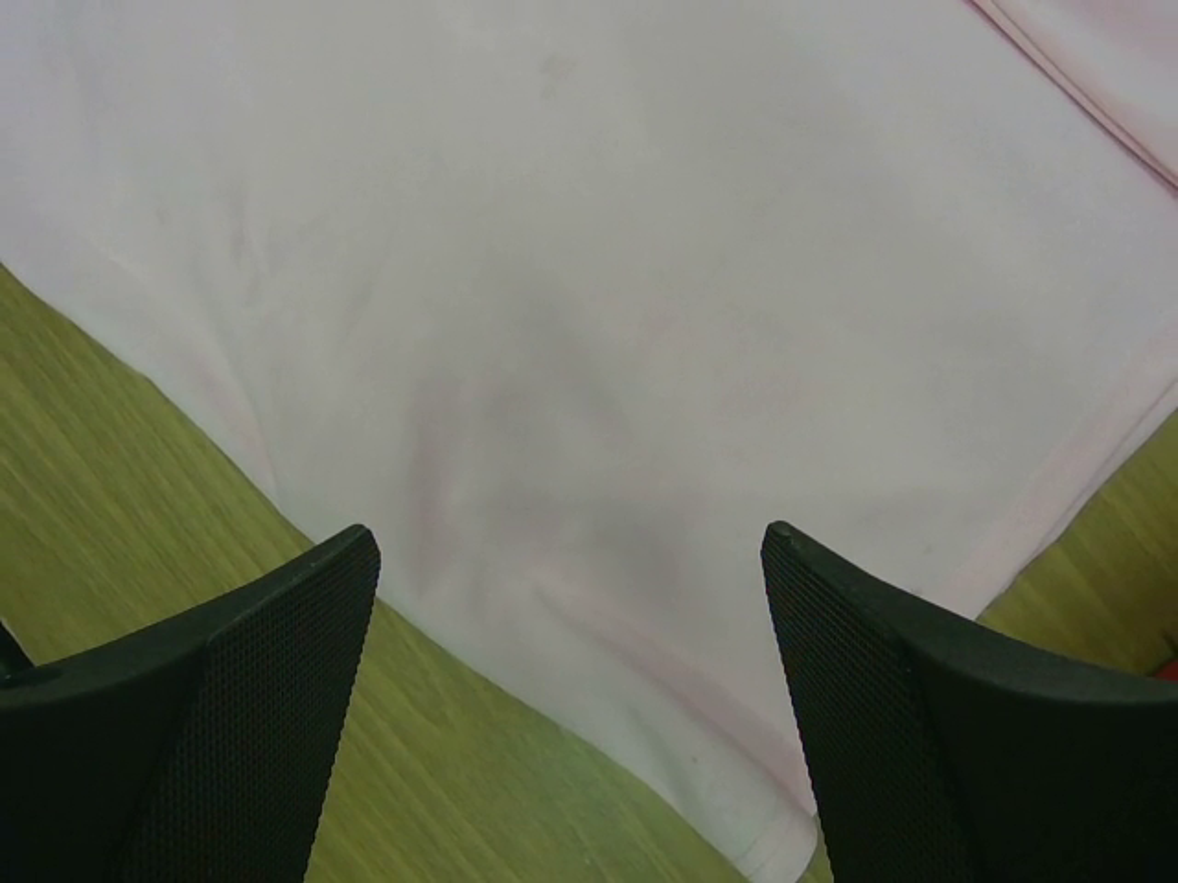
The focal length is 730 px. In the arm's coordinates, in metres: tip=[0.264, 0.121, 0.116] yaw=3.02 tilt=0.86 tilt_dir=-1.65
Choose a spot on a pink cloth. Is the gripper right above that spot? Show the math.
Pink cloth: pixel (1107, 50)
Where the gripper would land: (590, 497)
Error right in the image: about 0.173 m
Error up in the image: about 0.149 m
Image right, in the arm's axes = (cos(yaw), sin(yaw)) = (cos(3.02), sin(3.02)) = (-0.993, 0.121)
Image up, in the arm's axes = (-sin(yaw), cos(yaw)) = (-0.121, -0.993)
Move = error right * image right + error up * image up = 0.173 * (-0.993, 0.121) + 0.149 * (-0.121, -0.993) = (-0.190, -0.127) m
New position = tip + move = (0.264, 0.121) + (-0.190, -0.127) = (0.074, -0.006) m
Length of the move = sqrt((-0.190)^2 + (-0.127)^2) = 0.229 m
Lined up (within 0.02 m)? 0.229 >= 0.02, so no
